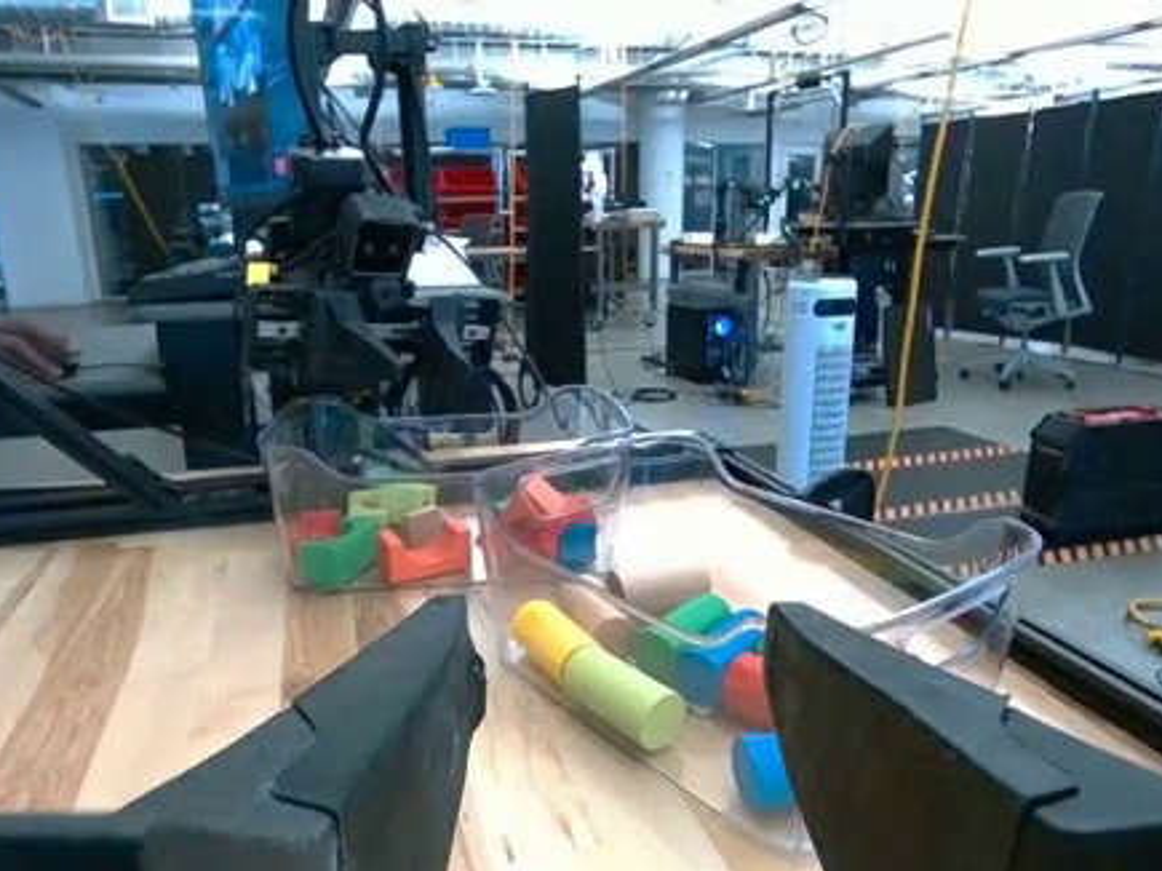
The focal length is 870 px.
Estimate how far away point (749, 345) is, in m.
4.966
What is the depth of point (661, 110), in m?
5.166
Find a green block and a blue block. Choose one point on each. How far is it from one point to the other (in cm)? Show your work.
Green block: at (335, 559), depth ≈ 58.2 cm
Blue block: at (757, 760), depth ≈ 36.4 cm
Difference across the image ≈ 23.8 cm
Depth difference = 58.2 - 36.4 = 21.8 cm
Total distance = sqrt(difference across the image^2 + depth difference^2) = sqrt(23.8^2 + 21.8^2) = 32.3 cm
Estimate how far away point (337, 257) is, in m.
0.595
